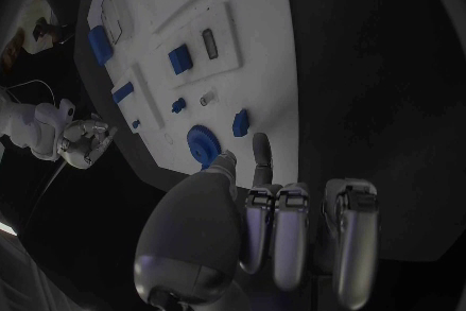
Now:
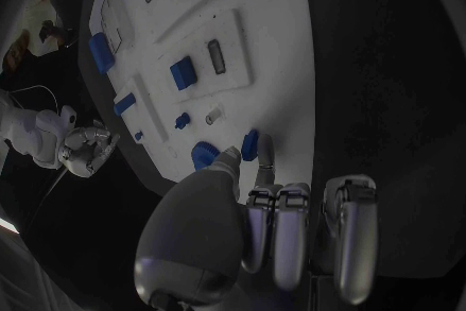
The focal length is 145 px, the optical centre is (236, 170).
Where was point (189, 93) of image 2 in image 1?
[185, 78]
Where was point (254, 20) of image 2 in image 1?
[242, 11]
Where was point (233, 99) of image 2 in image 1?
[224, 82]
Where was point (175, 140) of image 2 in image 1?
[171, 126]
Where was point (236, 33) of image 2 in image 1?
[226, 22]
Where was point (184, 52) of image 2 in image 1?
[180, 40]
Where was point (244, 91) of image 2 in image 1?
[235, 74]
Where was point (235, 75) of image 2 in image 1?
[226, 59]
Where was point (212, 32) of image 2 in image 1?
[206, 22]
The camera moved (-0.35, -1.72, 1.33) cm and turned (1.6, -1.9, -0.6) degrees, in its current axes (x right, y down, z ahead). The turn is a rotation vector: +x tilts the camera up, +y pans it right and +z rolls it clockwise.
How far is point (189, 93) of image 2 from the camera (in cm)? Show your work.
In image 1: (185, 78)
Lens distortion: too large to triangulate
Depth by eye: about 14.6 cm
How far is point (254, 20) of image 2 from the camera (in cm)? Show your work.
In image 1: (242, 11)
Lens distortion: too large to triangulate
Depth by eye: about 8.5 cm
